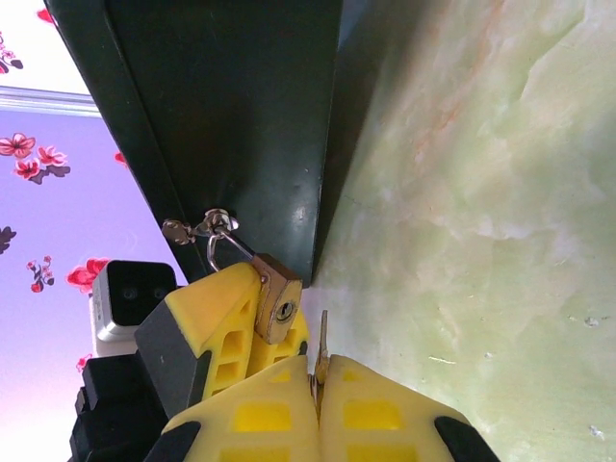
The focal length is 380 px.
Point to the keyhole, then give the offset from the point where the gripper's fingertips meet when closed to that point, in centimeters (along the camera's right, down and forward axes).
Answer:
(285,311), offset (-1.2, -0.4, 5.9)

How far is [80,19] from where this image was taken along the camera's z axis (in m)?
0.106

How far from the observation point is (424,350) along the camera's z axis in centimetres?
17.6

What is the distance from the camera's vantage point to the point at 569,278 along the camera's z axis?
4.45 inches

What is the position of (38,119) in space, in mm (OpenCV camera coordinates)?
(-574, -236, 782)

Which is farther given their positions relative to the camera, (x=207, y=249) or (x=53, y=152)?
(x=53, y=152)

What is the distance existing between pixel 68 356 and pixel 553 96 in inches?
31.70

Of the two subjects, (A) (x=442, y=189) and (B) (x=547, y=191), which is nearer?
(B) (x=547, y=191)

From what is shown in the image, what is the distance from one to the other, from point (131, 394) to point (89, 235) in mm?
691

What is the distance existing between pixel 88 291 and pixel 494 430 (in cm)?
76.3

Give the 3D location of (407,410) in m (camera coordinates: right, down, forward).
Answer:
(0.017, 0.032, 0.066)

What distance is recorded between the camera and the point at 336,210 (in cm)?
26.2

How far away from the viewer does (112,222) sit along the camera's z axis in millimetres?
770

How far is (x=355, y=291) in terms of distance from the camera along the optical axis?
0.783 ft

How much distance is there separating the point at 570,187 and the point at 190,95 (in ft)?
0.424

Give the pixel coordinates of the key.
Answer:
(322, 334)

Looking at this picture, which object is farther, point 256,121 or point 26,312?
point 26,312

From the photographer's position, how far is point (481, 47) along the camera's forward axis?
0.141m

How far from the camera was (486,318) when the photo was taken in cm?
14.3
